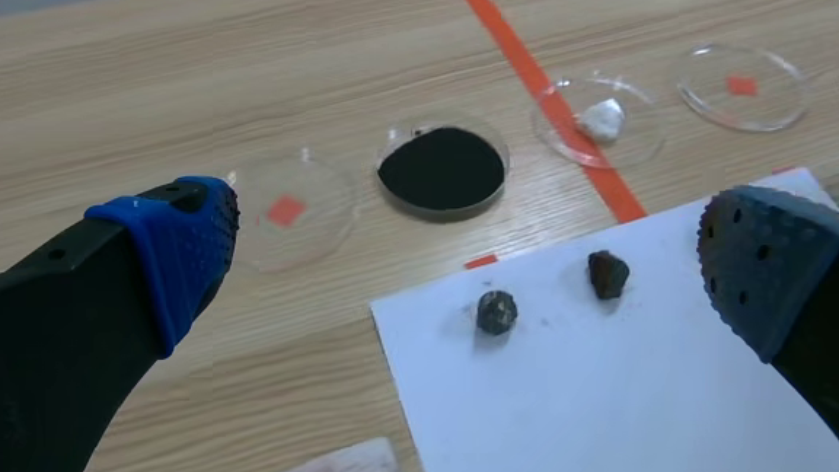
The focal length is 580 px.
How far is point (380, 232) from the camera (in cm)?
35.8
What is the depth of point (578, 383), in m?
0.29
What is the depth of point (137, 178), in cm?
39.1
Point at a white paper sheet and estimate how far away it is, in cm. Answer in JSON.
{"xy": [629, 423], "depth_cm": 28.2}
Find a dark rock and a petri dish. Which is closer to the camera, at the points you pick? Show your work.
Dark rock: at (608, 270), depth ≈ 31.6 cm
Petri dish: at (750, 89), depth ≈ 42.7 cm
Depths: 31.6 < 42.7
Closer to the camera: dark rock
